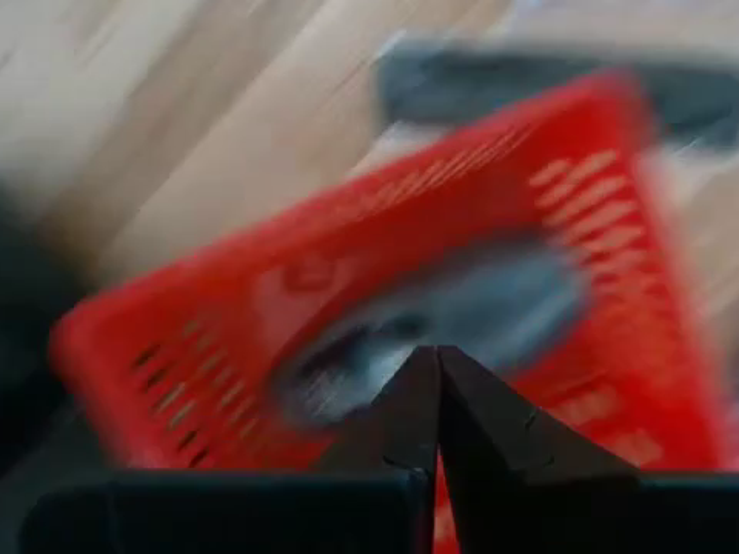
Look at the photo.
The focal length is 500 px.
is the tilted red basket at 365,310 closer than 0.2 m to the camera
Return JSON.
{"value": true}
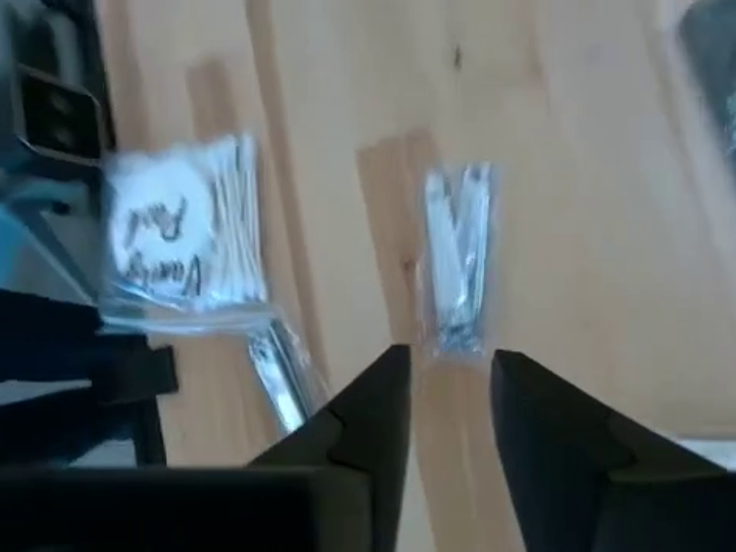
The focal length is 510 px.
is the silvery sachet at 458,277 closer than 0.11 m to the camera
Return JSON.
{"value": false}
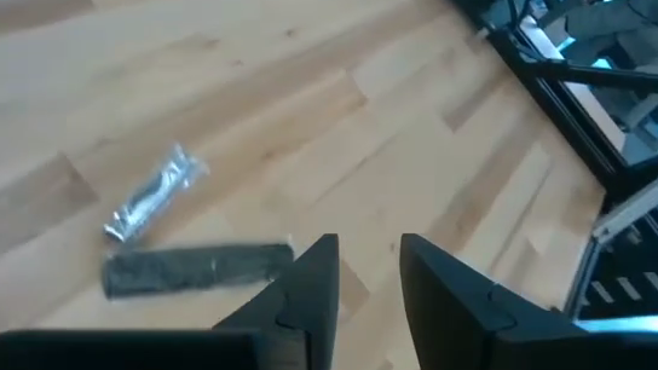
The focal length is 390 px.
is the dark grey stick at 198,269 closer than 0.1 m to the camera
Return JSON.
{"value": false}
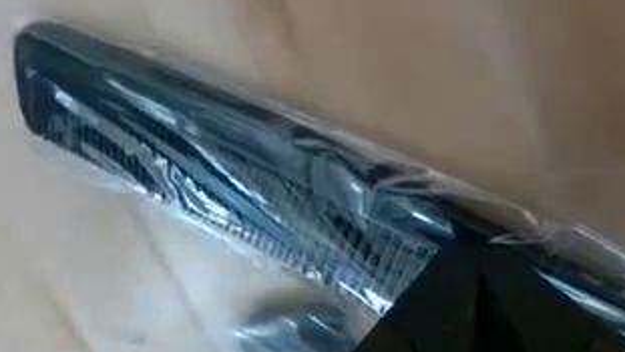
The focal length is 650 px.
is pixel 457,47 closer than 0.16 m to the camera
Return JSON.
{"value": true}
